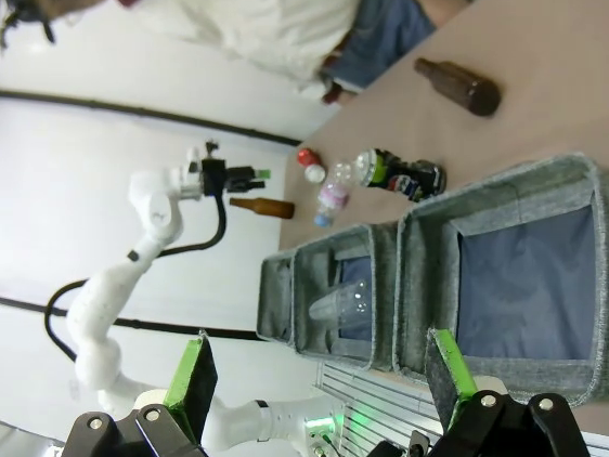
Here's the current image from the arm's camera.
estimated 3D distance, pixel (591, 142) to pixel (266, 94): 162 cm
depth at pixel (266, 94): 179 cm
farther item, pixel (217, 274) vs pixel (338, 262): Pixel (217, 274)
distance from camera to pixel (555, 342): 34 cm
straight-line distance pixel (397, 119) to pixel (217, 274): 115 cm
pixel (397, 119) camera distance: 71 cm
